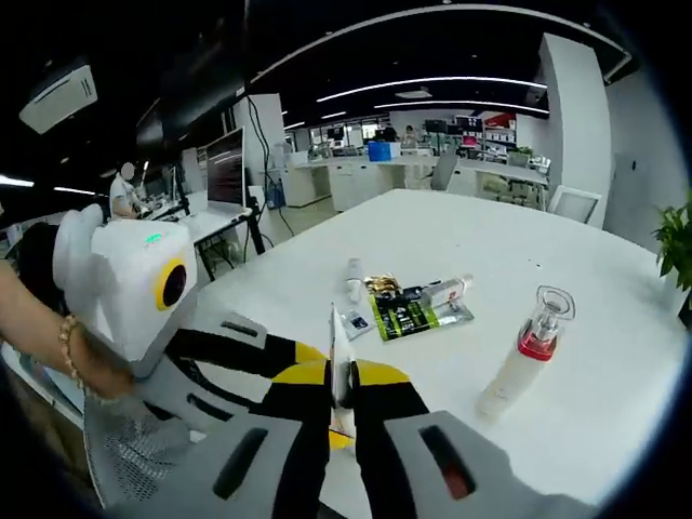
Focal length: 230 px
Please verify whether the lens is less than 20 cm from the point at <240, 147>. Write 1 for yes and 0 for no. 0
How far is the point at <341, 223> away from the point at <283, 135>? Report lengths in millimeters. Around 4285 mm.
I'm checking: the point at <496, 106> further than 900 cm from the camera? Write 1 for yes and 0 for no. 0
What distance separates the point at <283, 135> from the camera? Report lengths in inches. Around 161.3 in.
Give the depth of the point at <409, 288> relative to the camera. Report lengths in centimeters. Around 42.2 cm.
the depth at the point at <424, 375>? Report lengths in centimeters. Around 25.6 cm.
